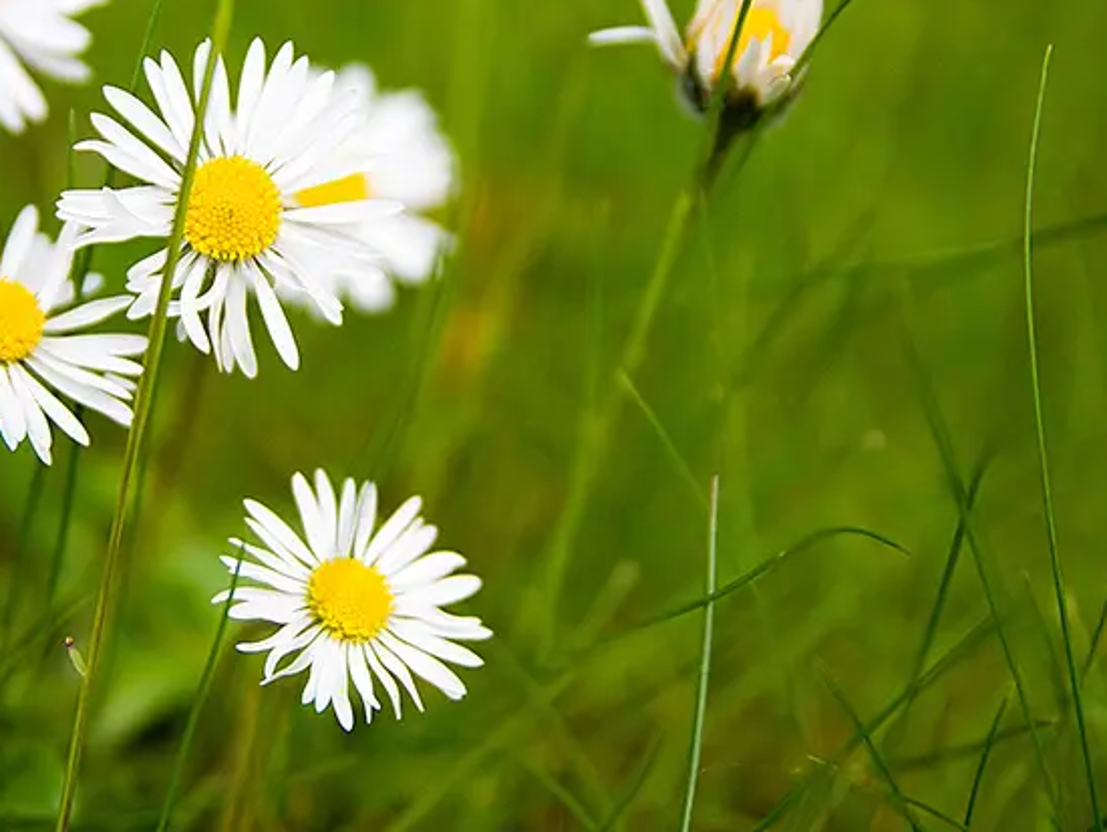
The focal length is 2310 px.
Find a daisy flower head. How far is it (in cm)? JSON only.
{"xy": [232, 198], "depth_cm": 16.8}
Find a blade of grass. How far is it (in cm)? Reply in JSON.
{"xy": [1045, 462], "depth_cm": 17.6}
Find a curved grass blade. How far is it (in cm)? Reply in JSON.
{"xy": [160, 317], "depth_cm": 15.8}
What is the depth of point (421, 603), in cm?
17.3
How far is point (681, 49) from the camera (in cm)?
19.7
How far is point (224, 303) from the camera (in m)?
0.171
